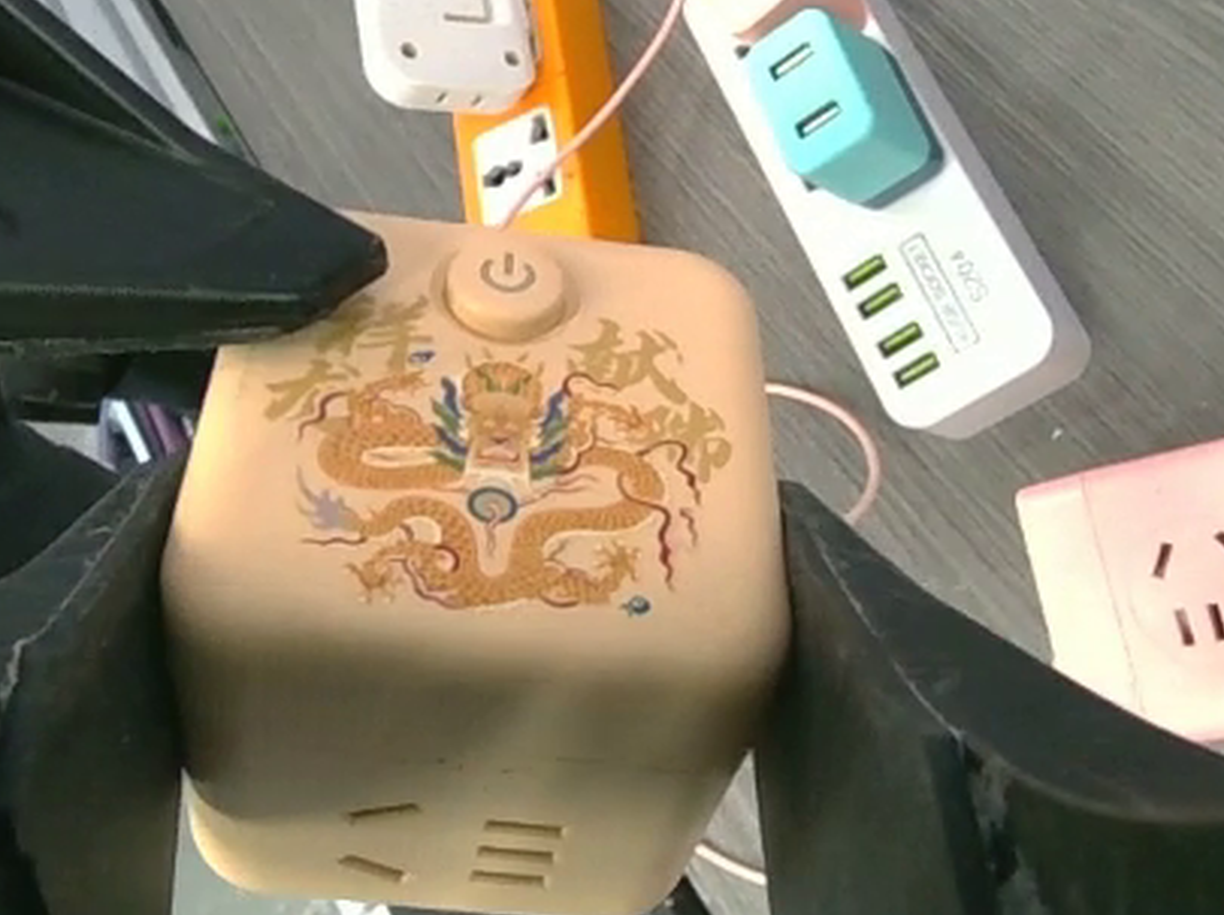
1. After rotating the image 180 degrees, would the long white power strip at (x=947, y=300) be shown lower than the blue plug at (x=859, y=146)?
no
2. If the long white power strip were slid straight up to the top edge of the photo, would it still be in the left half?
no
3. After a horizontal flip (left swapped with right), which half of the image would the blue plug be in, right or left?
left
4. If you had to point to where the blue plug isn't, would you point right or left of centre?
left
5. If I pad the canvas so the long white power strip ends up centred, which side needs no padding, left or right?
left
